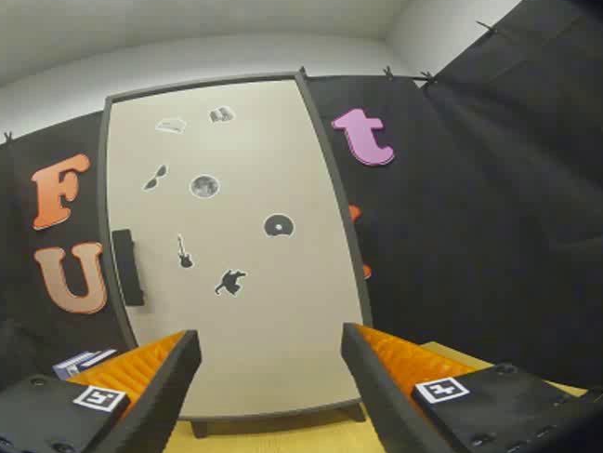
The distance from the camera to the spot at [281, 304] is 43.0 cm.
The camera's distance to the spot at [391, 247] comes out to 102.9 cm.
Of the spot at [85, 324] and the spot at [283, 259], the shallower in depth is the spot at [283, 259].
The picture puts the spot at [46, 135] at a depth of 89.3 cm.
